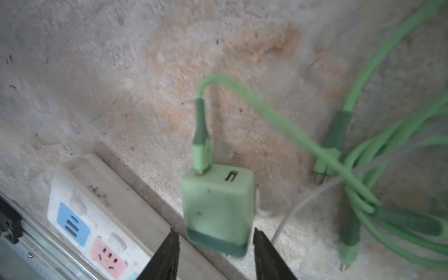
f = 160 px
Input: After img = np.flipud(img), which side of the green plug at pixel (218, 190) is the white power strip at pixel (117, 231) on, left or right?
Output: left
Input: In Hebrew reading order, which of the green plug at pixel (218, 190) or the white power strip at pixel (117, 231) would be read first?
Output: the green plug
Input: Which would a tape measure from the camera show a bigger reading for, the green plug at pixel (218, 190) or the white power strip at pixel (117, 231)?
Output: the white power strip
